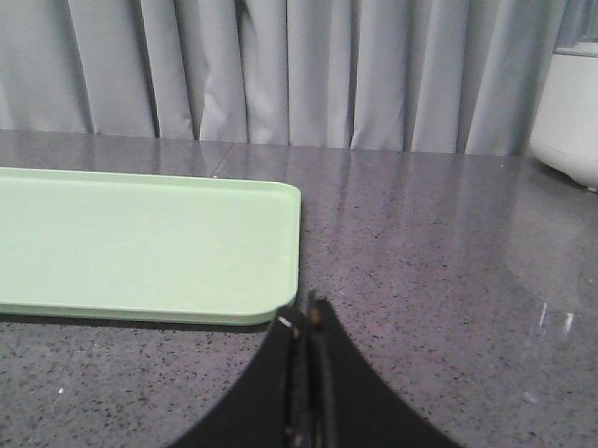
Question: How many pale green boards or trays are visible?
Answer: Just one.

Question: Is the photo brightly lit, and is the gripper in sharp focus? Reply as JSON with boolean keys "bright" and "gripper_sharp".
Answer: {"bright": false, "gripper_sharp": false}

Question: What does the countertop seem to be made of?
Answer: It seems to be made of dark speckled stone, such as granite.

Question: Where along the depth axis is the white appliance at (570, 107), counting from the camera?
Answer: Approximately 56.4 cm.

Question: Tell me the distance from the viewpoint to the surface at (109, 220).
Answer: Approximately 41.6 cm.

